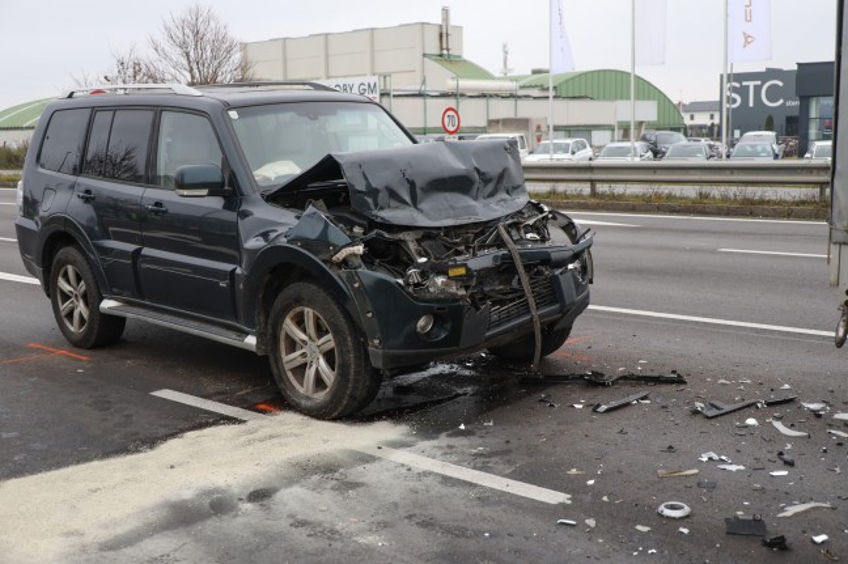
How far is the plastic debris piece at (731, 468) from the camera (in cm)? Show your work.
Edges: (717, 465), (744, 469)
True span: about 13.4 cm
Span in the image = sqrt((744 - 717)^2 + (469 - 465)^2) = 27 px
Focal length: about 1010 px
Depth = focal length * true span / span in the image = 1010 * 13.4 / 27 = 501.3 cm
